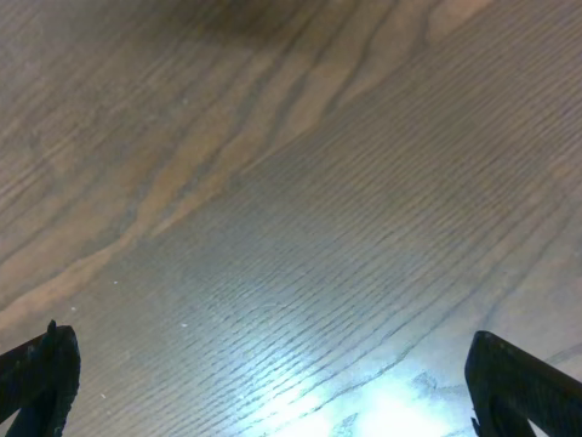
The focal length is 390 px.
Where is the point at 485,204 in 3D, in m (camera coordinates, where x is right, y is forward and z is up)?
(0.127, 0.263, 0.009)

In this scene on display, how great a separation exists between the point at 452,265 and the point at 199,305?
174mm

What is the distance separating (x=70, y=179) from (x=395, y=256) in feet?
0.743

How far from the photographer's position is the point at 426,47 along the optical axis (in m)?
0.252

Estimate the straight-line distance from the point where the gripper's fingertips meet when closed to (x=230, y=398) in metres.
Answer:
0.209

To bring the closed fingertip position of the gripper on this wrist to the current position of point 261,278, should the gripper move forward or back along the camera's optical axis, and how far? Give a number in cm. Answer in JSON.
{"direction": "forward", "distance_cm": 17.3}

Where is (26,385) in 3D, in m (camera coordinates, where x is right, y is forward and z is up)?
(-0.051, 0.073, -0.032)

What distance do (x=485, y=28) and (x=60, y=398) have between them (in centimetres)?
28.8

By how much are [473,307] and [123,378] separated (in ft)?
0.820

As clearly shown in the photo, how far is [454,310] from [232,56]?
0.734ft

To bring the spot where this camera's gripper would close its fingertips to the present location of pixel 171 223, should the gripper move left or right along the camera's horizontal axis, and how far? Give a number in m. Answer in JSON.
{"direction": "left", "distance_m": 0.076}

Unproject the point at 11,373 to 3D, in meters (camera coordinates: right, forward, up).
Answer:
(-0.052, 0.070, -0.029)

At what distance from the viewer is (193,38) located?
0.251 metres

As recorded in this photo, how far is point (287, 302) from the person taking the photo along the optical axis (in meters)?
0.270

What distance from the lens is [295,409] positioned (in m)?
0.279

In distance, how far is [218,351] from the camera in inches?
10.79

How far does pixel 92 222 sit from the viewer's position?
0.264m

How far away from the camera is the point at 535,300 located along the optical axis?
0.270 m

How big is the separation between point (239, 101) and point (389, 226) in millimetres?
129

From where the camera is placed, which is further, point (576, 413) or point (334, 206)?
point (334, 206)

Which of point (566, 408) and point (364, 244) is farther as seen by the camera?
point (364, 244)

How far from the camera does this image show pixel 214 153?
0.259 metres

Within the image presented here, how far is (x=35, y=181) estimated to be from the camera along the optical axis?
261mm

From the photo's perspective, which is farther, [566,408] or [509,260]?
[509,260]

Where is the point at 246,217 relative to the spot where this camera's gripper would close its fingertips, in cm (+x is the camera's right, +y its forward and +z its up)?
(-2.5, 16.9, 3.5)
